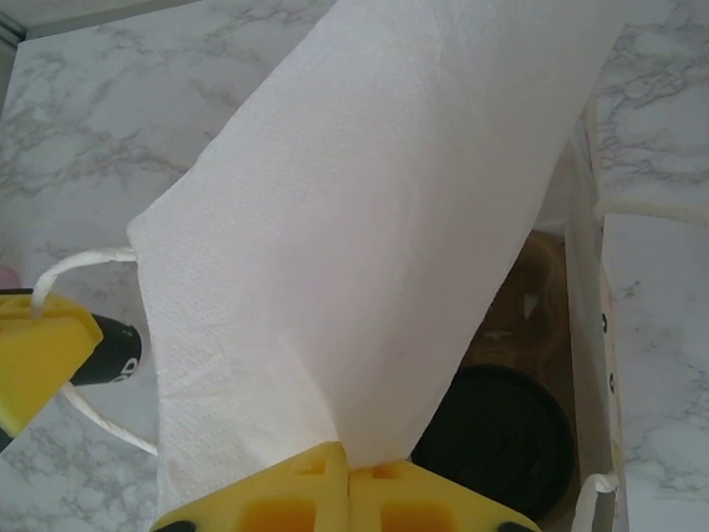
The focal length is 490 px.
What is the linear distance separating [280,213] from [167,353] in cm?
4.9

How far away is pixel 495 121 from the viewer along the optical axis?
0.363ft

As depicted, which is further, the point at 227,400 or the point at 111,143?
the point at 111,143

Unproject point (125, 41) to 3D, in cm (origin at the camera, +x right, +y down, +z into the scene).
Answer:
(-31.1, -30.4, 66.2)

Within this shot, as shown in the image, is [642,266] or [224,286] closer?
[224,286]

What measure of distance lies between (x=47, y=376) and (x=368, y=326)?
126 millimetres

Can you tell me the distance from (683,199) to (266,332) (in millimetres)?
389

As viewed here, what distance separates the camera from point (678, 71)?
1.312 feet

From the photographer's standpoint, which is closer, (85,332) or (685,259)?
(85,332)

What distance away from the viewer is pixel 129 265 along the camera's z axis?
569 millimetres

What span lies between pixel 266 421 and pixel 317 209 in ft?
0.156

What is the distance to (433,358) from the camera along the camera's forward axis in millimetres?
105

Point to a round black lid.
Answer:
[495, 434]

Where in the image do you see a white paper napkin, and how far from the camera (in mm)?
[358, 218], 103 mm

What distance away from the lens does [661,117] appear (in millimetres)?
397

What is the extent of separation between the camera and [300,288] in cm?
10.5

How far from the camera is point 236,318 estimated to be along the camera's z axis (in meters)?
0.114

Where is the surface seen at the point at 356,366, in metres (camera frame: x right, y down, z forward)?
(0.000, 0.020, 0.097)

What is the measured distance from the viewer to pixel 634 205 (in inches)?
15.28
